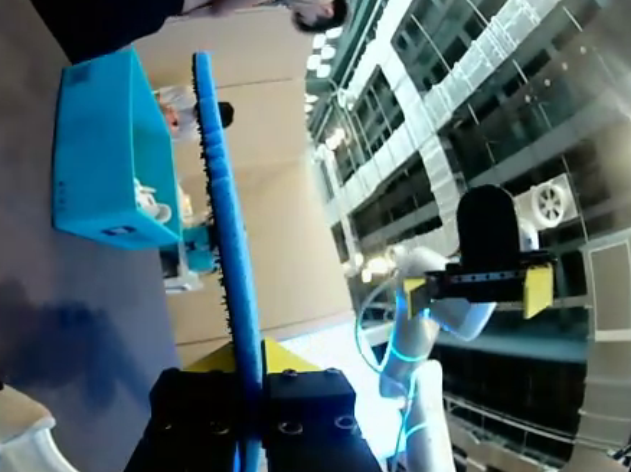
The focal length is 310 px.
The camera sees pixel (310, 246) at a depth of 8.7 ft.
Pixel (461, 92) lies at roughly 10.9 ft from the camera.
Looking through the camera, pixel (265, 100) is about 8.0 ft away.
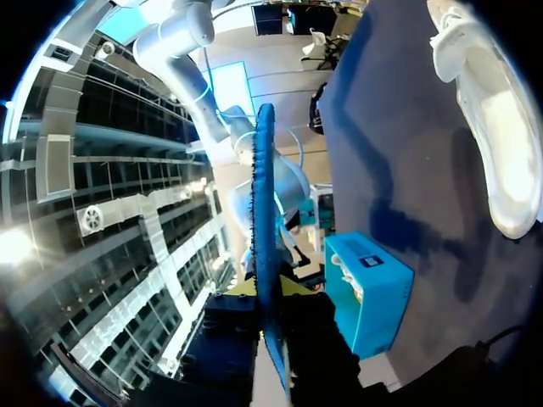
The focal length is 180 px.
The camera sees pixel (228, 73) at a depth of 4.2 ft.
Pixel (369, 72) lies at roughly 1.0 ft from the camera.
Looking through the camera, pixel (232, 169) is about 7.6 ft away.
